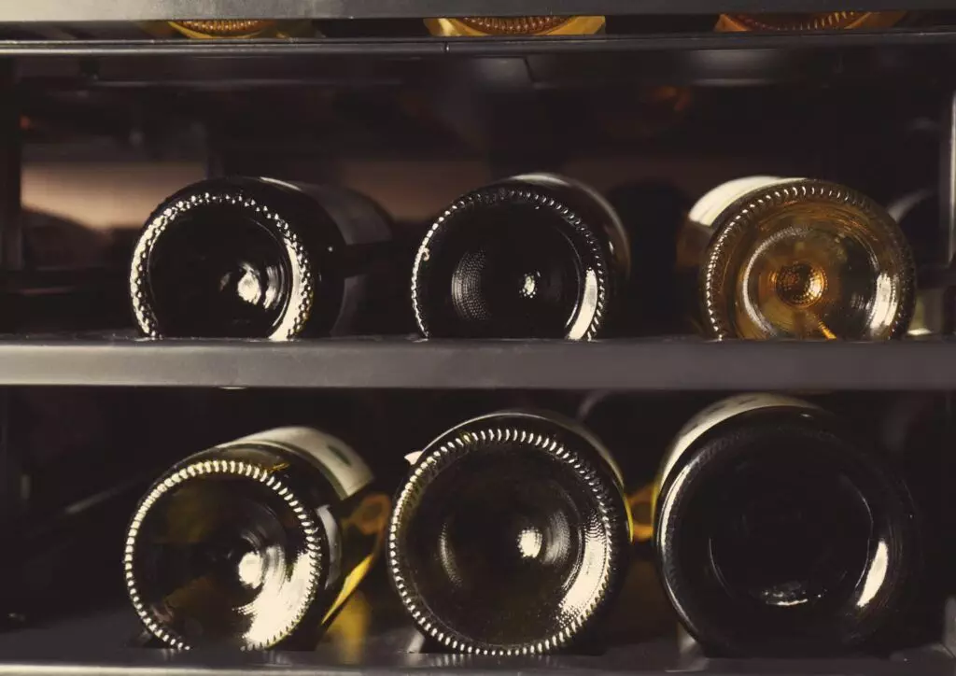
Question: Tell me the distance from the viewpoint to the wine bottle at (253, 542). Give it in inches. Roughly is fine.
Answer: Depth: 19 in.

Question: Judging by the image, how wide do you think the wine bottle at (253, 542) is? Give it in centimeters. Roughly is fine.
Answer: Something like 8 cm.

